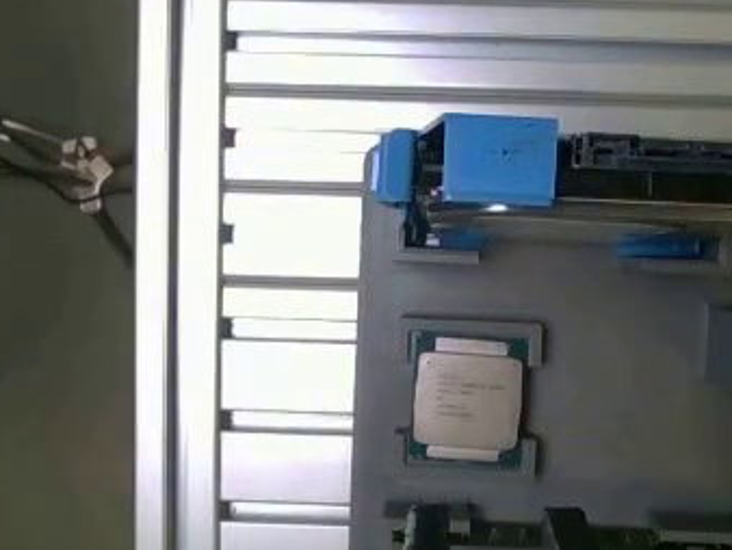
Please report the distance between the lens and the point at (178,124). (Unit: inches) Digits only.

14.4

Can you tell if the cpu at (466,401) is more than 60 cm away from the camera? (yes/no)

no

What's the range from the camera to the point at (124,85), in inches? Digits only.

46.2

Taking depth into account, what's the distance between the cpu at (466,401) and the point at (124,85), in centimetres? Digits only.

96.1

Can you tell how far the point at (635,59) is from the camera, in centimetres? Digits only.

34.6

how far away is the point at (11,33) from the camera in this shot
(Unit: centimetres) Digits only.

118.6

